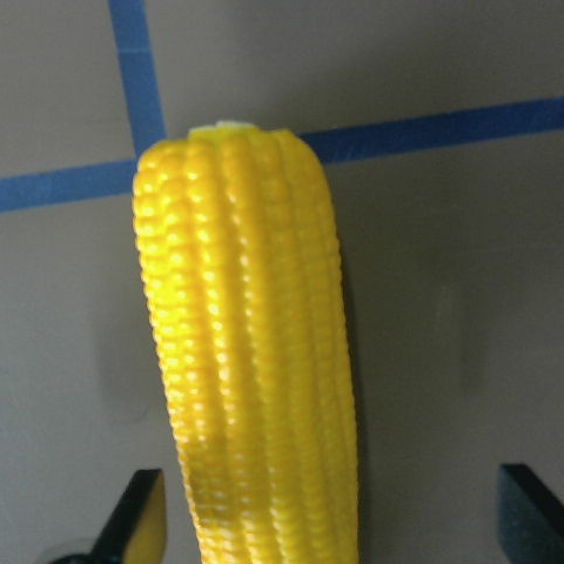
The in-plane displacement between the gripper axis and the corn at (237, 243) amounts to 2.2cm to the left and 7.0cm up.
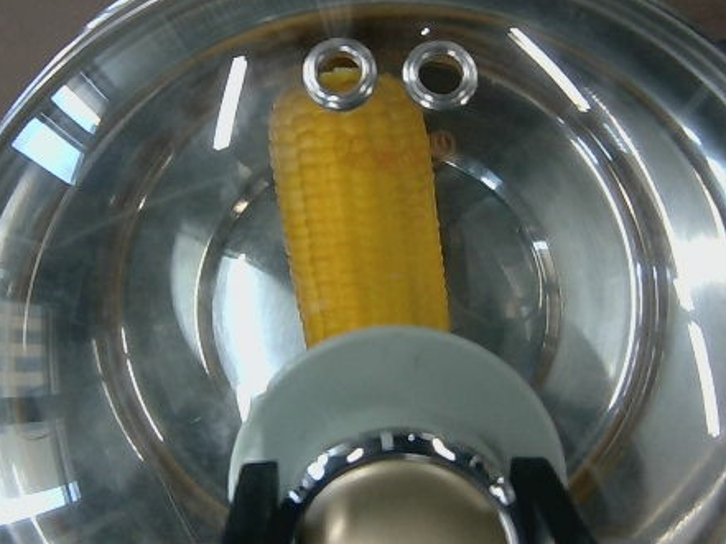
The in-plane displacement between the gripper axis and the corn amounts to 0.7cm to the left and 6.7cm up.
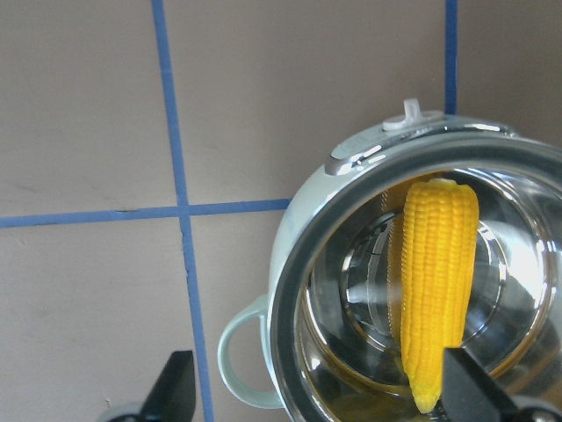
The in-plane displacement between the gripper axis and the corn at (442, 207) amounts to 9.2cm to the right and 5.0cm up.
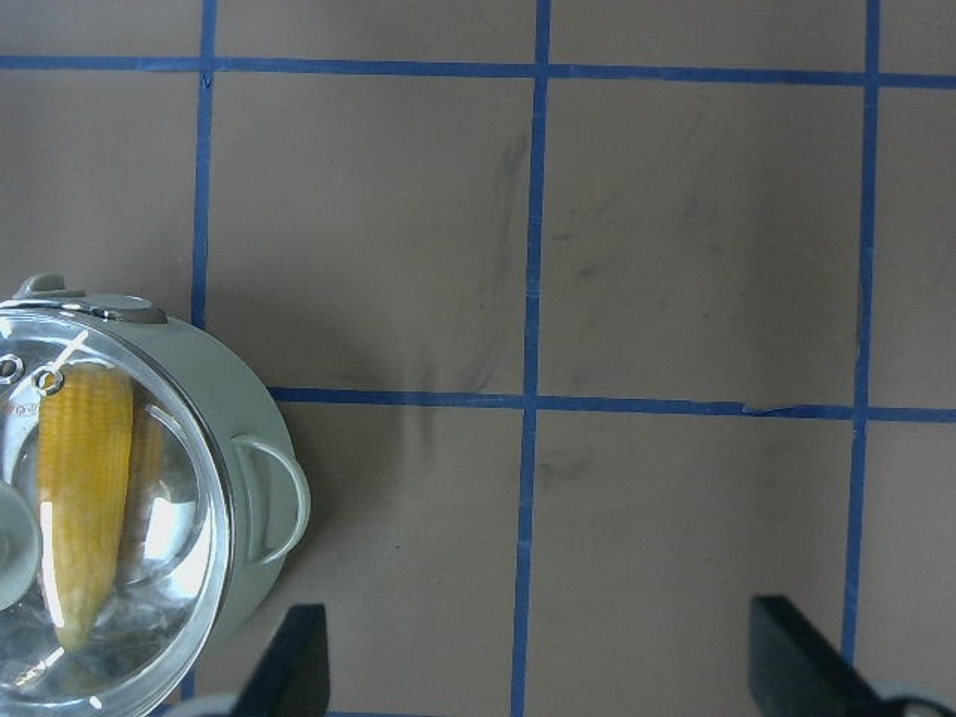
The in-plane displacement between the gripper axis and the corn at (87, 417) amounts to 24.8cm to the left and 0.0cm up.
